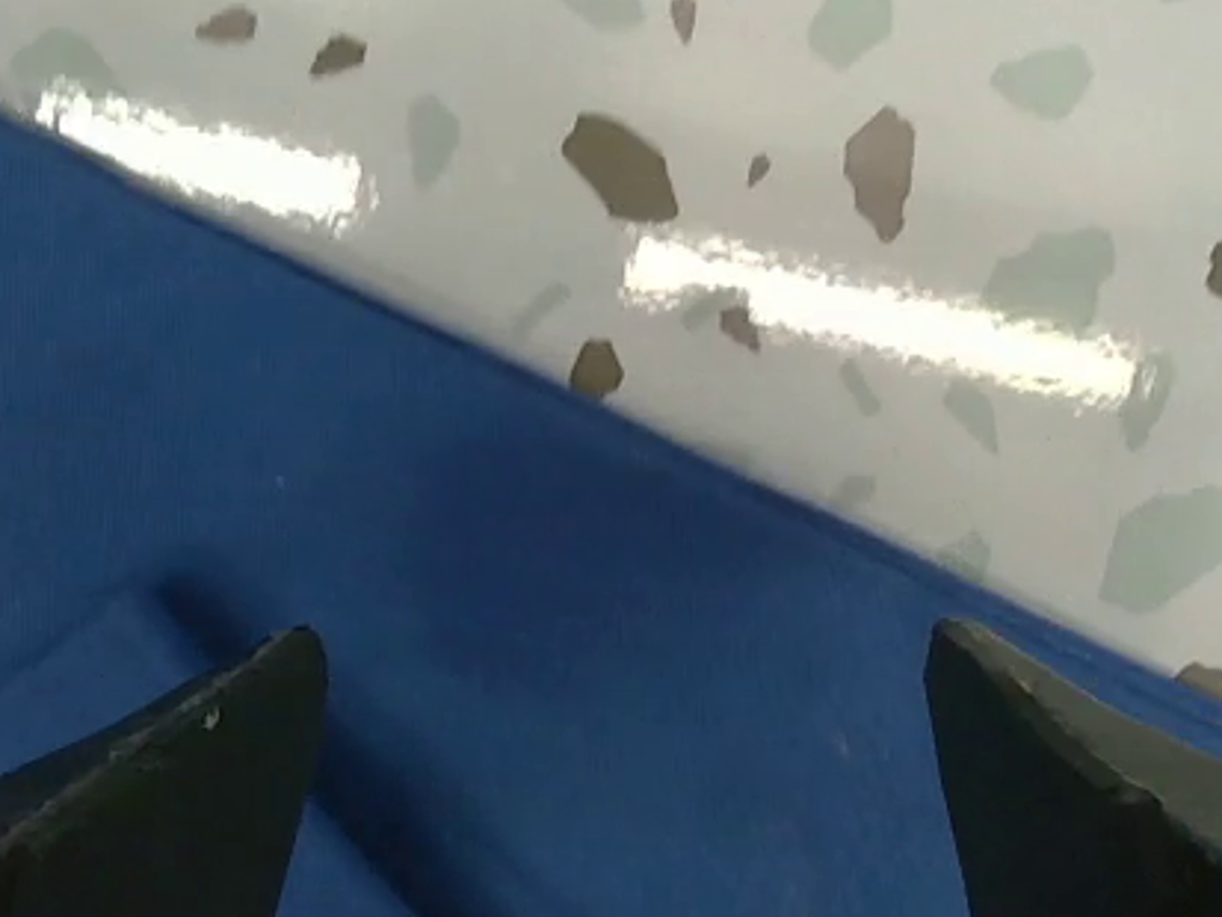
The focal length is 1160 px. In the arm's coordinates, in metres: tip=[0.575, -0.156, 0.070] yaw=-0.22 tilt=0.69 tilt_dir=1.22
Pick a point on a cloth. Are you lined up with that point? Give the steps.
Cloth: pixel (628, 752)
Where the gripper would land if lowered vertically: (608, 556)
Gap right in the picture ≈ 0.004 m
Gap up in the picture ≈ -0.034 m
Picture right, in the arm's axes = (cos(yaw), sin(yaw)) = (cos(-0.22), sin(-0.22)) = (0.976, -0.218)
Picture up, in the arm's axes = (-sin(yaw), cos(yaw)) = (0.218, 0.976)
Move = gap right × picture right + gap up × picture up = 0.004 × (0.976, -0.218) + (-0.034) × (0.218, 0.976) = (-0.004, -0.034) m
Target = tip + move = (0.575, -0.156) + (-0.004, -0.034) = (0.571, -0.190) m
Distance to move = √((-0.004)² + (-0.034)²) = 0.034 m
Lined up (within 0.02 m)? 0.034 ≥ 0.02, so no
